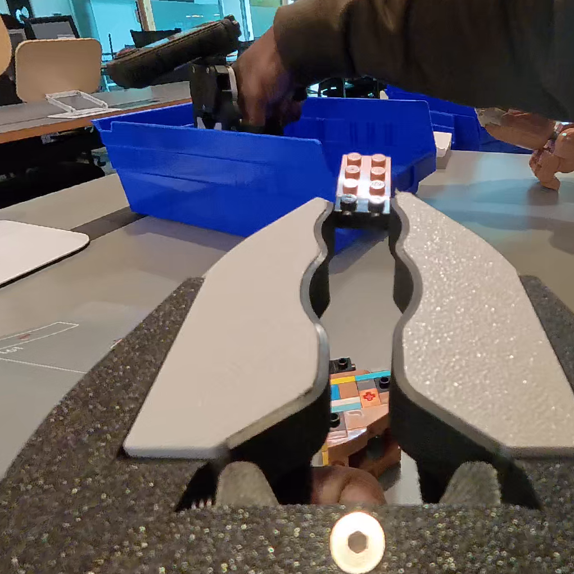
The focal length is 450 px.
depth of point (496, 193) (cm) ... 48.0
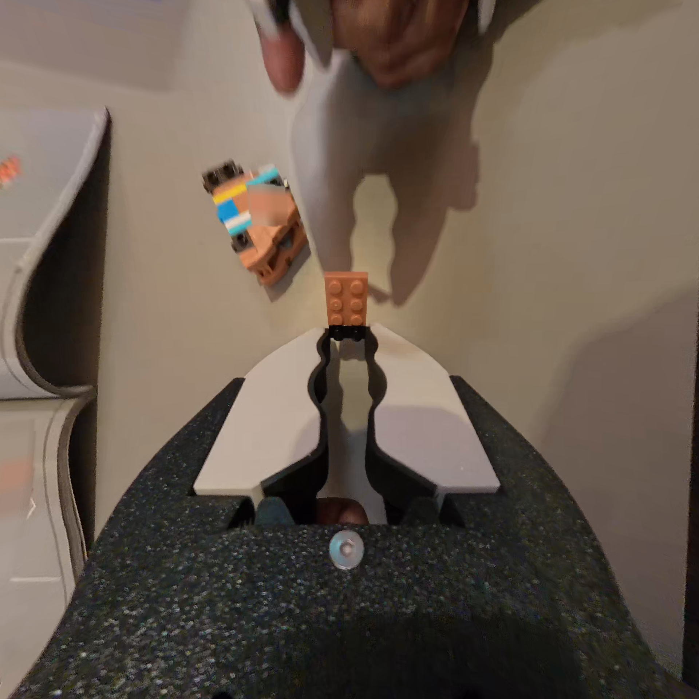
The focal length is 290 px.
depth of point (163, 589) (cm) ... 4.5
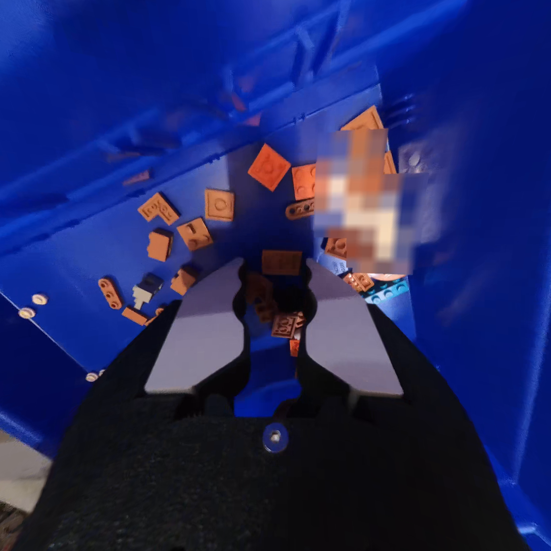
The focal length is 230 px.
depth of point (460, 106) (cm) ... 7.3
